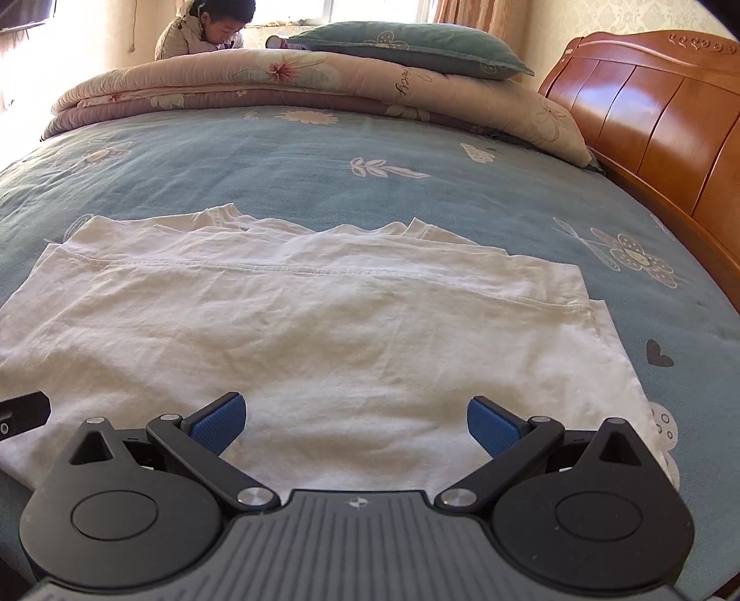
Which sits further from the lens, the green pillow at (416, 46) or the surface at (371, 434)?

The green pillow at (416, 46).

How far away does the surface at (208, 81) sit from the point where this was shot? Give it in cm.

Approx. 75.7 cm.

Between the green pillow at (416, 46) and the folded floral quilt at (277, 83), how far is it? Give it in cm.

Approx. 40.6 cm.

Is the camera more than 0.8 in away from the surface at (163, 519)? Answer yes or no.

Yes.

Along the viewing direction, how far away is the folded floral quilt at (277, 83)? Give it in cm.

Approx. 76.3 cm.

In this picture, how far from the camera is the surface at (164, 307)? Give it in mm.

Approx. 208 mm.

